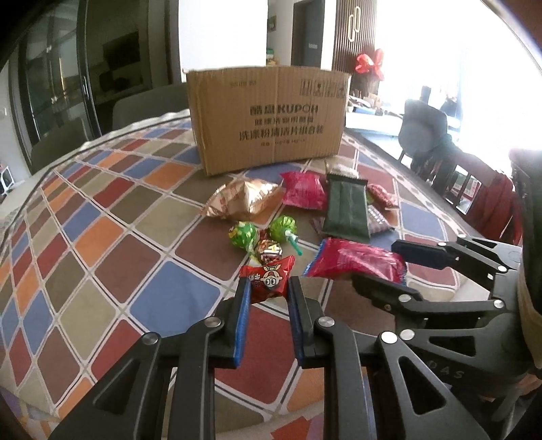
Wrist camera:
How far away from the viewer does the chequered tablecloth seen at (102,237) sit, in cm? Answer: 20.3cm.
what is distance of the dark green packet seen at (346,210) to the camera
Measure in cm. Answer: 20.7cm.
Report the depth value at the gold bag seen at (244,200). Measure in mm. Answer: 197mm.
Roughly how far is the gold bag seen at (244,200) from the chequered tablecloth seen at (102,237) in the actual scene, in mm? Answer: 193mm.
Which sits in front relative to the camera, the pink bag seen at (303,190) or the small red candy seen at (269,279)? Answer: The small red candy.
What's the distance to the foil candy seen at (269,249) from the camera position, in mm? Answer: 177mm.
